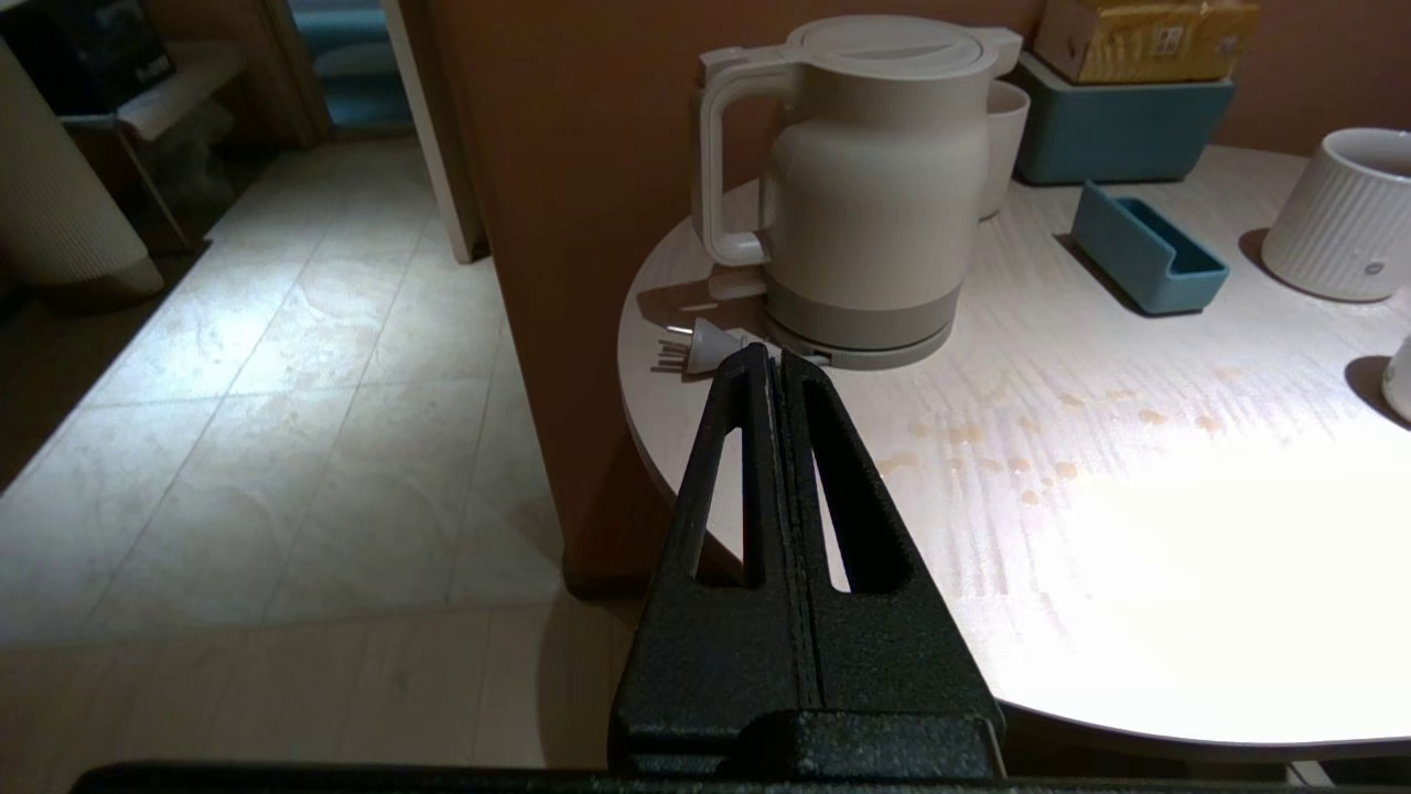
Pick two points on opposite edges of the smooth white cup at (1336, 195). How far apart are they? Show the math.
Actual size ≈ 12.2 cm
Opposite edges: (1336, 131), (1336, 298)
Apparent size = 298 − 131 = 167 px
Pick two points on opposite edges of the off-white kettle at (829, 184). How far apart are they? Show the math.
Actual size ≈ 17.0 cm
Opposite edges: (697, 168), (979, 204)
Apparent size = √((979 − 697)² + (204 − 168)²) = 284 px
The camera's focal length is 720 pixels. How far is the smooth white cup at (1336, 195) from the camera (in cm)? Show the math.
Depth = focal length × actual size / apparent size = 720 × 12.2 / 167 = 52.6 cm
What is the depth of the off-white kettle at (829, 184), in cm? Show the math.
Depth = focal length × actual size / apparent size = 720 × 17.0 / 284 = 43.1 cm
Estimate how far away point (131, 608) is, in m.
1.181
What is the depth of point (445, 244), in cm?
196.3
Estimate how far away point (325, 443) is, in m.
1.438
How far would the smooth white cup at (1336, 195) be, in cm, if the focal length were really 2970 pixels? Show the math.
Depth = focal length × actual size / apparent size = 2970 × 12.2 / 167 = 217.0 cm
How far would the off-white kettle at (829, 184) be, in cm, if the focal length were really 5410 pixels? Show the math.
Depth = focal length × actual size / apparent size = 5410 × 17.0 / 284 = 323.8 cm
